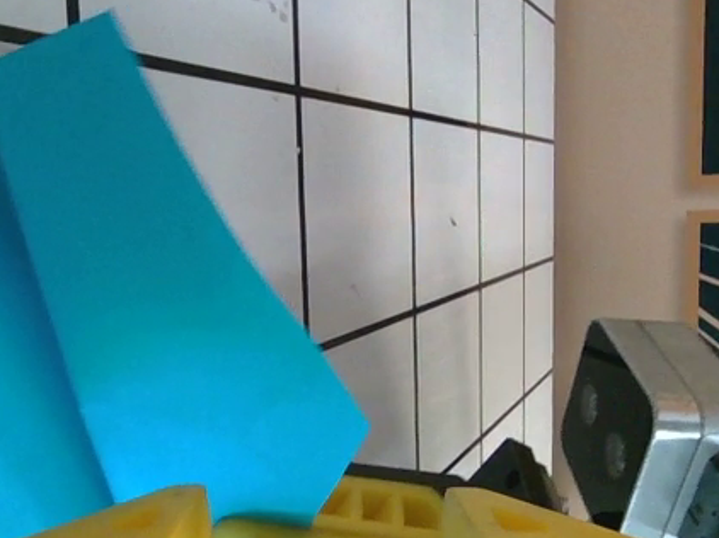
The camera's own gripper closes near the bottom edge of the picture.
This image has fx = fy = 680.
How deep is the teal paper @ (201, 382) relative to the fingertips, in the gripper's pointing direction? About 4.8 cm.
left/right distance from the fingertips to the teal paper @ (201, 382) It comes to 2.5 cm left.
